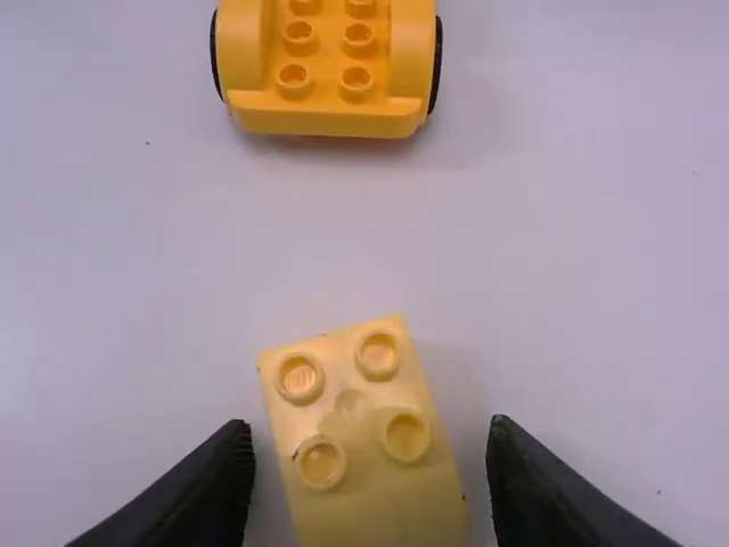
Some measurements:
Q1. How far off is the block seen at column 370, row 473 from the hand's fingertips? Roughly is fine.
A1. About 14 millimetres

